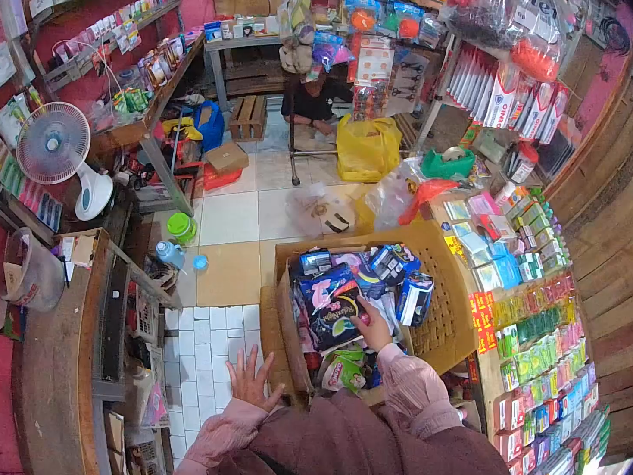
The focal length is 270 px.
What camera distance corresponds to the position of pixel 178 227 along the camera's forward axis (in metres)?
1.397

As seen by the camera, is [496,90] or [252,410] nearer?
[252,410]

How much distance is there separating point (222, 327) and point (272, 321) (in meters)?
0.534

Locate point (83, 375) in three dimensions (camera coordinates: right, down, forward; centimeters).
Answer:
(-64.9, 39.7, 44.5)

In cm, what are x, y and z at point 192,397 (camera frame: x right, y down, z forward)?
(-63.2, 84.8, 109.2)

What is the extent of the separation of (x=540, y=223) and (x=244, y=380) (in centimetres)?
104.9

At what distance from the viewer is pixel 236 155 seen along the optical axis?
1.788 metres

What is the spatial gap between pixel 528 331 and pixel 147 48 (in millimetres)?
2621

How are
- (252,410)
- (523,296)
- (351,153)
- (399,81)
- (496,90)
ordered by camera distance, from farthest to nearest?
(351,153) → (399,81) → (523,296) → (496,90) → (252,410)

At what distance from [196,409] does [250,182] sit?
4.876 ft

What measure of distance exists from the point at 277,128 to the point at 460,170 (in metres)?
1.566

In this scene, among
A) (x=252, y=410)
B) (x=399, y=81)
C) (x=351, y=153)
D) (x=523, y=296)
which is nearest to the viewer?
(x=252, y=410)

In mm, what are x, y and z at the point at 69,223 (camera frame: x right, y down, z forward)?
(-1187, -71, 856)

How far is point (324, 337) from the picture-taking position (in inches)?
22.55

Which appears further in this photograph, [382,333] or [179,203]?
[179,203]

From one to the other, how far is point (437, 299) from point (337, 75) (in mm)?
2506

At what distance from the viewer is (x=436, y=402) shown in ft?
1.193

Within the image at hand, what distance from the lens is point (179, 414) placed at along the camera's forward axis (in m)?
1.029

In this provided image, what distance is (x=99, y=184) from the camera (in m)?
0.908

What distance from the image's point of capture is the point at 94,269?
60.5 centimetres

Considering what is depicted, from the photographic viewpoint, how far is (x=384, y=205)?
0.955 metres

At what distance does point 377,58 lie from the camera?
1.176 meters
